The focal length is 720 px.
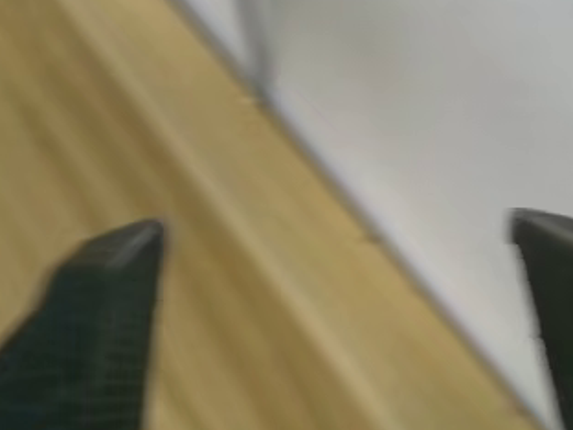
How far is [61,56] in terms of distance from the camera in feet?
1.384

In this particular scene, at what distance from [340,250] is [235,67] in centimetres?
13.1

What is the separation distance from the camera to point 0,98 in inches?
16.02

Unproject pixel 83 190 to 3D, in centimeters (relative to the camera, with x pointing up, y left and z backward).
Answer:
(1.3, 10.6, -37.5)

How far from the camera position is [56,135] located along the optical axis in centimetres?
39.3

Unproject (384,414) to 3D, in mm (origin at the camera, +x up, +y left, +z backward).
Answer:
(-87, -43, -318)

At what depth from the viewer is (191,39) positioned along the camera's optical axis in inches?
16.78

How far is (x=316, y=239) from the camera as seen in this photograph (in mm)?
359

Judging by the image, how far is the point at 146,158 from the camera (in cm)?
38.3

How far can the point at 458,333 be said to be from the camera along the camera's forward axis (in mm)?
336

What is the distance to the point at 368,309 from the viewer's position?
0.342 m

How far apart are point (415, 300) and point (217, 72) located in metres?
0.173

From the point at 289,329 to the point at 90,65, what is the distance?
0.201 m

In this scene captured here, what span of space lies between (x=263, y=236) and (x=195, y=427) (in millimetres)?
97

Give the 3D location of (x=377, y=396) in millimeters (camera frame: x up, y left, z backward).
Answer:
(-80, -40, -322)

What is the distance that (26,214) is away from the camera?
36.9cm

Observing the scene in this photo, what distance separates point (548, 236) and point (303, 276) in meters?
0.259
